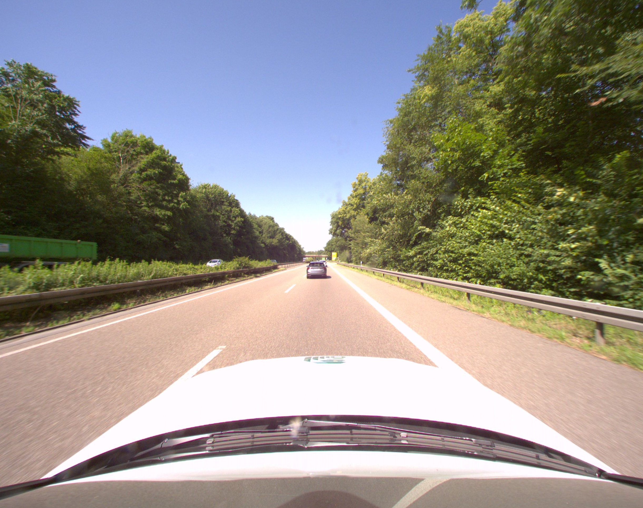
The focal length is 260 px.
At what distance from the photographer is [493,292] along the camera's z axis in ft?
23.3

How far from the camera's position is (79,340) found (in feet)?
16.7

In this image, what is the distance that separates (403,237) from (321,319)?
566 inches

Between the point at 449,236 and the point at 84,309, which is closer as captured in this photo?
the point at 84,309

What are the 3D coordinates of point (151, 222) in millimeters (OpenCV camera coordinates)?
(-25936, -4756, 39202)

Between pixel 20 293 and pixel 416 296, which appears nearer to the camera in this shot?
pixel 20 293

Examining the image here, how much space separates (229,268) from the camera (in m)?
21.2

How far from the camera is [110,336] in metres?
5.36

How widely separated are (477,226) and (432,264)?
16.8 feet

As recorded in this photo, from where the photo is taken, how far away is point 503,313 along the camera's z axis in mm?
6559

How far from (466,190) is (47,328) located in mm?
15625

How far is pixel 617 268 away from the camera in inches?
218

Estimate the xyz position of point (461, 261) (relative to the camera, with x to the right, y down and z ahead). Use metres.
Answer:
(6.29, 0.34, 11.54)

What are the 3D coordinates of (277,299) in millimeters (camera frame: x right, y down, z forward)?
(-1741, 1774, 10100)

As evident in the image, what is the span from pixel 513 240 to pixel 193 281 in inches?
576

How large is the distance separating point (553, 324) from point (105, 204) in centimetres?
3805

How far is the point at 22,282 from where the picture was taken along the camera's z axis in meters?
6.67

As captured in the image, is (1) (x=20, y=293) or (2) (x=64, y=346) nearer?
(2) (x=64, y=346)

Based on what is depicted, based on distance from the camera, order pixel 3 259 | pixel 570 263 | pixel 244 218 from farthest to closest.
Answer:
pixel 244 218
pixel 3 259
pixel 570 263

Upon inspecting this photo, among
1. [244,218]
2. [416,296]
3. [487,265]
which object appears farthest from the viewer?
[244,218]

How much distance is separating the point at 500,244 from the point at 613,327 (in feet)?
15.1

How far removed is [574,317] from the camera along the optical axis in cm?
526

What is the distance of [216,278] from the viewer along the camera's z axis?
1750 centimetres
